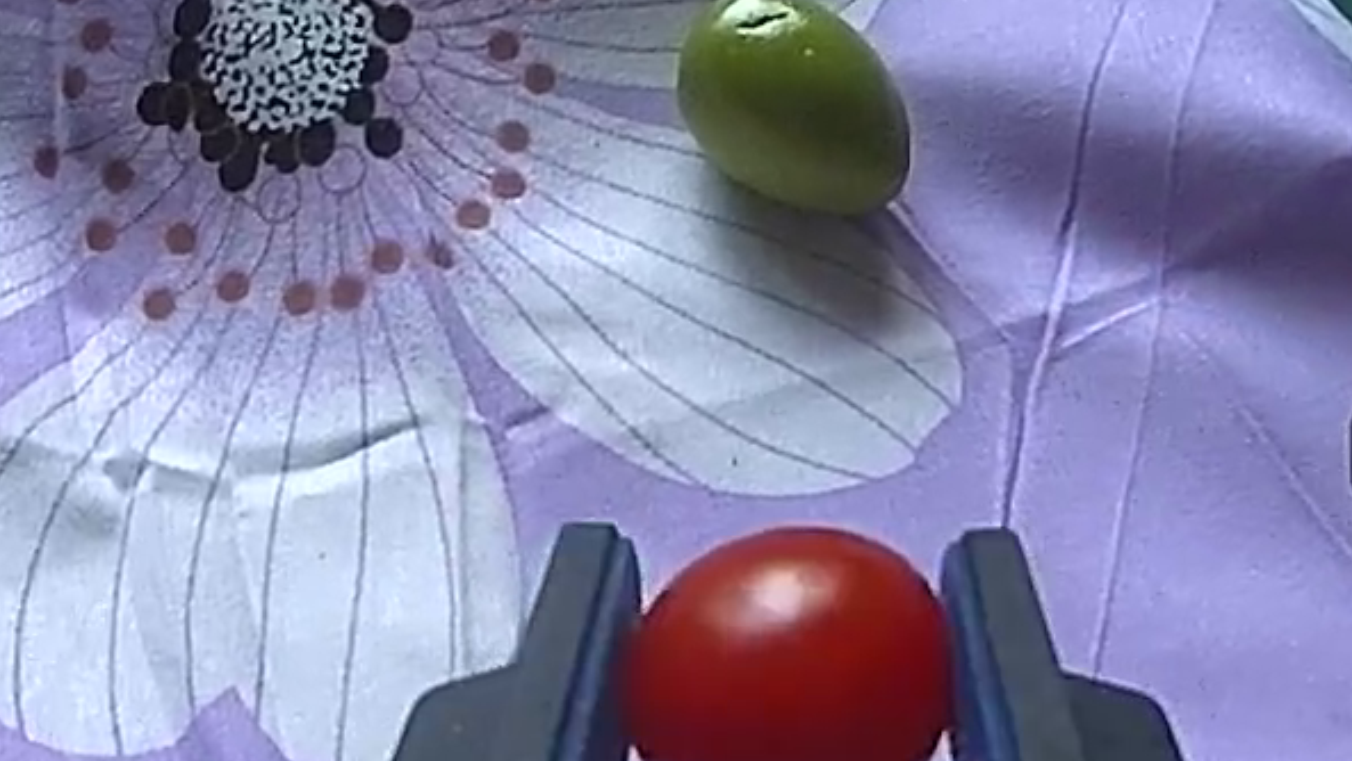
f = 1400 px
Prompt: Does the green fruit at (794,103) span less than 2cm in width? Format: JSON
Response: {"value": false}

Prompt: Would carrying the green fruit at (794,103) to the red cherry tomato at (787,684) move it farther from the camera or closer to the camera? Format: JSON
Response: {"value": "closer"}

Prompt: Please state whether the green fruit at (794,103) is down or up from the red cherry tomato at (787,684) in the image frame. Format: JSON
Response: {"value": "up"}

